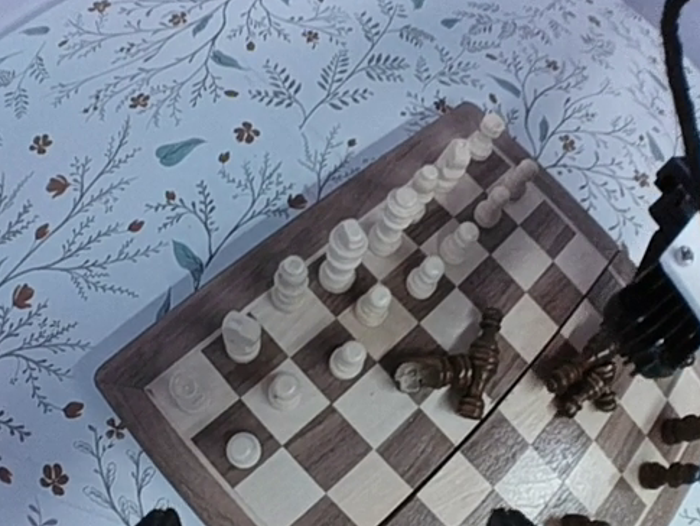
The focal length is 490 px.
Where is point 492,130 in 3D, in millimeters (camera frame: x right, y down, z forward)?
(83, -77, 272)

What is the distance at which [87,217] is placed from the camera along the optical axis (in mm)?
266

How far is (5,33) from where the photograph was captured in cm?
31.3

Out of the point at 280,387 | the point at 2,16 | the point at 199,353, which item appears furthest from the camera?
the point at 2,16

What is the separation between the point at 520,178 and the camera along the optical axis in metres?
0.276

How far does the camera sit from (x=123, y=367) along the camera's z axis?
0.705ft

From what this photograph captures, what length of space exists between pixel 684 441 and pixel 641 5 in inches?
20.89

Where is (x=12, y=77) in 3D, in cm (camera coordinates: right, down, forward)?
(-25.5, -14.5, 29.7)

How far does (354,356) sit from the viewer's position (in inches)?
8.31

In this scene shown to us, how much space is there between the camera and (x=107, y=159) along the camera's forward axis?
283 mm

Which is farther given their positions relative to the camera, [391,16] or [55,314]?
[391,16]

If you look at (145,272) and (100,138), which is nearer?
(145,272)

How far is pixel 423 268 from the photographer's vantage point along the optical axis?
23.4 cm

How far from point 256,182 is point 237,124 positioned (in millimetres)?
47

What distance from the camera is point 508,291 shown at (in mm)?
265

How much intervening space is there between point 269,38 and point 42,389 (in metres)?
0.286

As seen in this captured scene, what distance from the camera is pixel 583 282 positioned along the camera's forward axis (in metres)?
0.277

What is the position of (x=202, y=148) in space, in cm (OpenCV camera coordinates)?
(-9.2, -7.3, 29.7)

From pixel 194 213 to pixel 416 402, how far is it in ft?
0.539

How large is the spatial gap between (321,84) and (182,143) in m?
0.106

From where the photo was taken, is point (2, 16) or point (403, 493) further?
point (2, 16)

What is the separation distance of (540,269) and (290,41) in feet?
0.794

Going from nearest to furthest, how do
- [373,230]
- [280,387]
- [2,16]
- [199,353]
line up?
1. [280,387]
2. [199,353]
3. [373,230]
4. [2,16]
